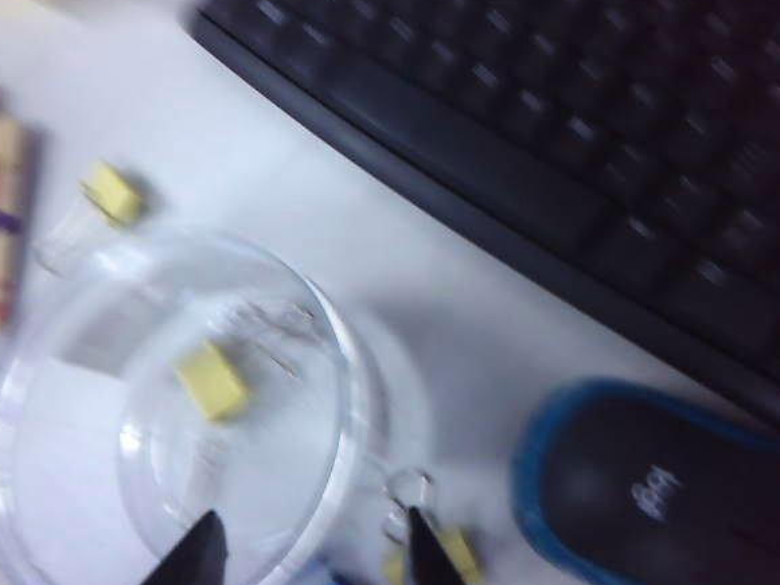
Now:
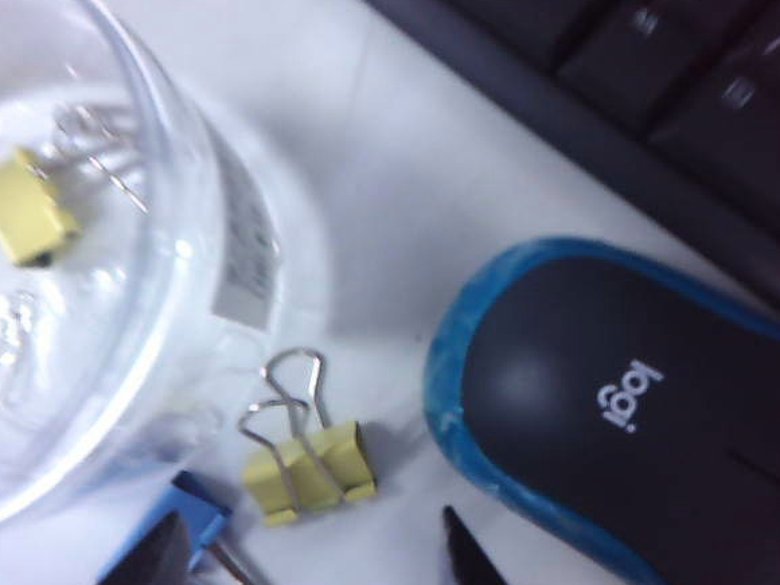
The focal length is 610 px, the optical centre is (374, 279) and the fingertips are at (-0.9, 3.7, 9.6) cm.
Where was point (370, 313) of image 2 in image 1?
[461, 440]
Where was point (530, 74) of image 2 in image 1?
[565, 267]
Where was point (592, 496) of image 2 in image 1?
[640, 567]
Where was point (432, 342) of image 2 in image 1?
[511, 461]
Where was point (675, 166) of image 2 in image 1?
[678, 326]
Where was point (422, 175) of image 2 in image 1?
[491, 337]
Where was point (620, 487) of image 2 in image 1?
[658, 558]
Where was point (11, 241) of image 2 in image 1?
[205, 405]
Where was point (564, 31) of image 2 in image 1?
[582, 236]
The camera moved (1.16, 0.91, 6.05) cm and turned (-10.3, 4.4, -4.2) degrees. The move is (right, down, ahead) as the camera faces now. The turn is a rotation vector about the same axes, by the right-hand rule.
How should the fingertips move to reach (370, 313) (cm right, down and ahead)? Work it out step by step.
Same point in image 1: (461, 440)
Lens distortion: small
Corrected for the turn = (461, 440) rotated by (10.3, -4.4, 4.2) degrees = (404, 330)
Shift in x = 404 - 370 = 34 px
Pixels from centre = 404 - 374 = 30 px
Depth = (focal length × move right - pixels from centre × move ahead) / shift = (610 × 1.16 - 30 × 6.05) / 34 = (707.6 - 181.5) / 34 = 526.1 / 34 = 15.5 cm
Right of the camera = (x - centre x) × depth / focal length = (370 - 374) × 15.5 / 610 = -0.1 cm
Down from the camera = (y - centre y) × depth / focal length = (313 - 279) × 15.5 / 610 = 0.9 cm
From the fingertips = (right, down, depth) - fingertips = (-0.1, 0.9, 15.5) - (-0.9, 3.7, 9.6) = (0.8, -2.8, 5.9) cm
Between the fingers? no
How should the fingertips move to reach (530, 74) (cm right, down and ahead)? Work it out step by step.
Same point in image 1: (565, 267)
Lens distortion: small
Corrected for the turn = (565, 267) rotated by (10.3, -4.4, 4.2) degrees = (522, 170)
Shift in y = 170 - 74 = 96 px
Pixels from centre = 170 - 279 = -109 px
Depth = (focal length × move down - pixels from centre × move ahead) / shift = (610 × 0.91 - (-109) × 6.05) / 96 = (555.1 - (-659.45)) / 96 = 1214.55 / 96 = 12.7 cm
Right of the camera = (x - centre x) × depth / focal length = (530 - 374) × 12.7 / 610 = 3.2 cm
Down from the camera = (y - centre y) × depth / focal length = (74 - 279) × 12.7 / 610 = -4.3 cm
From the fingertips = (right, down, depth) - fingertips = (3.2, -4.3, 12.7) - (-0.9, 3.7, 9.6) = (4.1, -8.0, 3.1) cm
Between the fingers? no
